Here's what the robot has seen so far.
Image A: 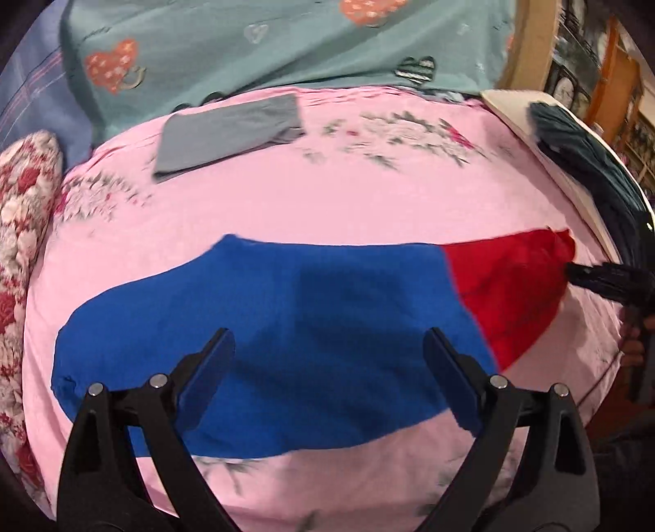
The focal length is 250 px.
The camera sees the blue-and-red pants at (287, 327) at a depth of 8 inches.
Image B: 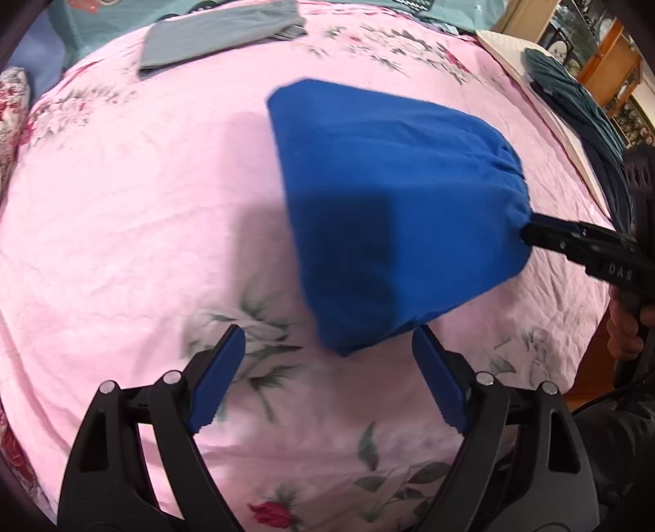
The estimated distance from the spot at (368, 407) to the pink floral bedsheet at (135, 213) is 9 inches.
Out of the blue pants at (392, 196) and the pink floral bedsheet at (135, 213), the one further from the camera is the pink floral bedsheet.
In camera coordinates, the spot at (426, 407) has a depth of 5 inches.
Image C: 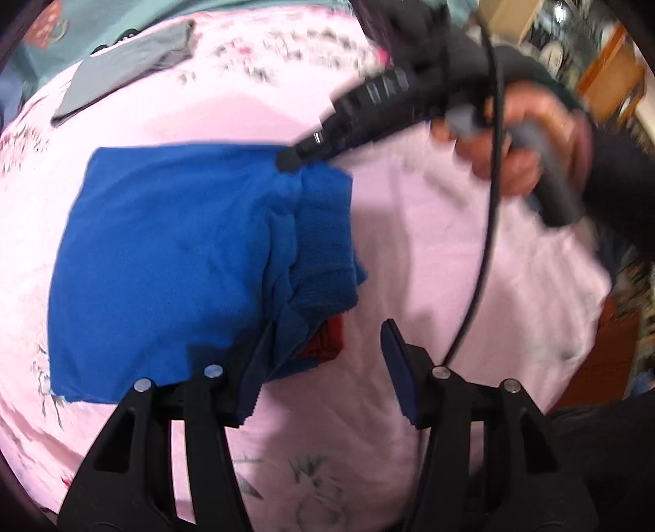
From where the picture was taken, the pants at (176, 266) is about 5 inches away.
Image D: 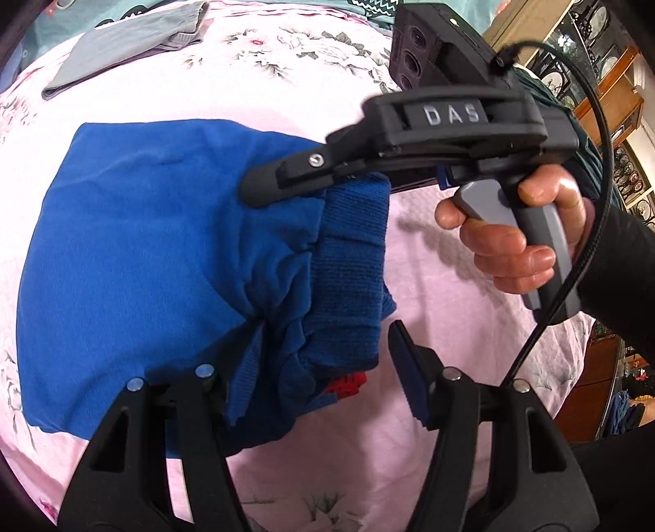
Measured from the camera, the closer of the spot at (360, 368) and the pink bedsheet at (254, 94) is the spot at (360, 368).
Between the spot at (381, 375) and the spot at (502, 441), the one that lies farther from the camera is the spot at (381, 375).
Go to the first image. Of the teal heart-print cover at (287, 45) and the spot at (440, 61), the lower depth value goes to the teal heart-print cover at (287, 45).
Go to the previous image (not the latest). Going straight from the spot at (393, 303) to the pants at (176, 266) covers 6 inches.
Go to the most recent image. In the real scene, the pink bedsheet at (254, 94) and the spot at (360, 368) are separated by 10 inches, point to point.
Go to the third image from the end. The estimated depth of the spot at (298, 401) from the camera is 5 inches.
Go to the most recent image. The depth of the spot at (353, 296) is 4 inches.
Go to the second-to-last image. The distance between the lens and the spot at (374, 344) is 6 inches.
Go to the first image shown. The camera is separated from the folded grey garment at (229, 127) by 14 inches.
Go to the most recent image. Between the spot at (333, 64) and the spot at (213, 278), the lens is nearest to the spot at (213, 278).
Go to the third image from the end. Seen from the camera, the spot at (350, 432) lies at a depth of 5 inches.
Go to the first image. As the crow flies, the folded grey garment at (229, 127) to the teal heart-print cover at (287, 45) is 10 inches.
